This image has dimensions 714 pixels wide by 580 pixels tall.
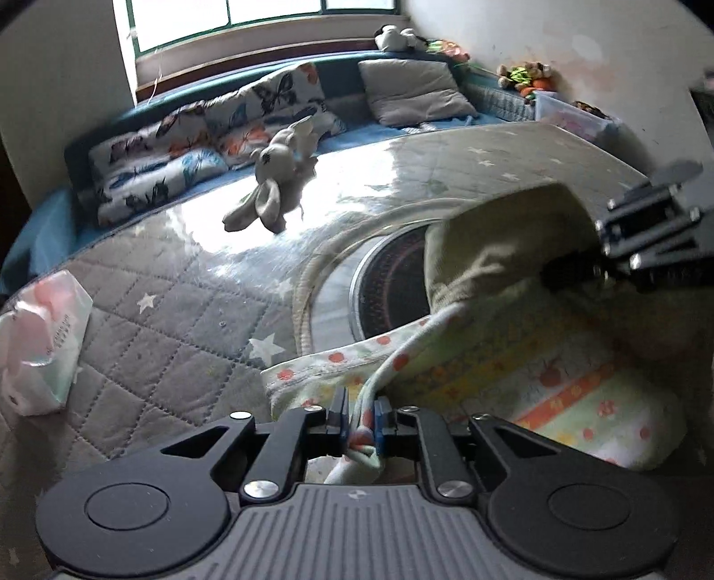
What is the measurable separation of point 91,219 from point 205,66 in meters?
1.017

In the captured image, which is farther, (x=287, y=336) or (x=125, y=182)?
(x=125, y=182)

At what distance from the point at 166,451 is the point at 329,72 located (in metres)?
1.840

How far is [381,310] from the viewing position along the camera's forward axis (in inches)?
9.71

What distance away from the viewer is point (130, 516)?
0.139 feet

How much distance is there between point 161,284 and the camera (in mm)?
275

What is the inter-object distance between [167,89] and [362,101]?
108.1cm

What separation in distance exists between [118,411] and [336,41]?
2.226m

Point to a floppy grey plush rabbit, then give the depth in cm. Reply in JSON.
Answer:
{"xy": [272, 179], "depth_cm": 35.9}

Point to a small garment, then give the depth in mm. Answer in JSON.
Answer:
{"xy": [513, 357], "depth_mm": 182}

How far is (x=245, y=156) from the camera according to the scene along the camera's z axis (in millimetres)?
1195

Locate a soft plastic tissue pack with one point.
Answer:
[40, 339]

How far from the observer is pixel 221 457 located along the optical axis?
0.225 feet

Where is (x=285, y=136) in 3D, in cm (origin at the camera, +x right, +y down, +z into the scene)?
(-9.6, -23.2, 38.2)

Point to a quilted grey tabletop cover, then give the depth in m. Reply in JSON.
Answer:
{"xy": [147, 339], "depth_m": 0.232}

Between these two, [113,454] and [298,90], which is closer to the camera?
[113,454]

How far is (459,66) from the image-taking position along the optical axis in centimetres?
163.7

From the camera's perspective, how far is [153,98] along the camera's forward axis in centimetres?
116.4

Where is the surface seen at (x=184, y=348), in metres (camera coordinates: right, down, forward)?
(-0.133, 0.026, 0.227)

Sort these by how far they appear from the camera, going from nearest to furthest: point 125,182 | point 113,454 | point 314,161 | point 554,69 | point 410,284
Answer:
1. point 113,454
2. point 410,284
3. point 314,161
4. point 125,182
5. point 554,69

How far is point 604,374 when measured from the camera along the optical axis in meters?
0.181
